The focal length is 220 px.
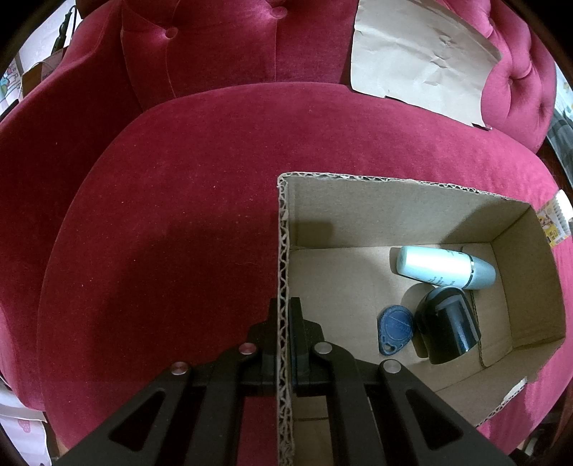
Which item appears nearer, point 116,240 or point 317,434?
point 317,434

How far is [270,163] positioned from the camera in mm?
182

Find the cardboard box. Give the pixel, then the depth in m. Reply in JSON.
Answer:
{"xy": [357, 215], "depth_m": 0.113}

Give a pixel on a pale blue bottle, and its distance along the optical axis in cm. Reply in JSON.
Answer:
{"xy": [443, 267], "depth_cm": 11.3}

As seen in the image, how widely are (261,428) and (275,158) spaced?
20.4cm

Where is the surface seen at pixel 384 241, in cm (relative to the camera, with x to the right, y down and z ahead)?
(7.0, -0.4, 13.8)

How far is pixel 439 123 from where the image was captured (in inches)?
8.74

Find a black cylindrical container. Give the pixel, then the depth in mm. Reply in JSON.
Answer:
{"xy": [447, 324], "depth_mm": 89}

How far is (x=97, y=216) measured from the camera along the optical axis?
169 millimetres

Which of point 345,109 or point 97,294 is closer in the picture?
point 97,294

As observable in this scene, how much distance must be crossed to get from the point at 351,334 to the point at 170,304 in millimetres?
117

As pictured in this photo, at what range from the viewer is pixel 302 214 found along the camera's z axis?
113 mm

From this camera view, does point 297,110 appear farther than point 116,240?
Yes

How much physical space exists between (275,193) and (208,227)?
0.058m

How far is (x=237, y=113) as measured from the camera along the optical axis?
8.98 inches

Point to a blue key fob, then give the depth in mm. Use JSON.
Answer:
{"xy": [394, 331], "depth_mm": 116}

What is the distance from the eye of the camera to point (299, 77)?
279mm

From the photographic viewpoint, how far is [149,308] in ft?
0.420

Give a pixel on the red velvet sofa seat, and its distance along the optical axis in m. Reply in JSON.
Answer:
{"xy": [196, 215], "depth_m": 0.160}

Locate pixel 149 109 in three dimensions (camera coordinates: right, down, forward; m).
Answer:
(-0.230, -0.242, 0.274)

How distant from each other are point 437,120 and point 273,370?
0.366 meters

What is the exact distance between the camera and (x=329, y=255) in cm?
14.3
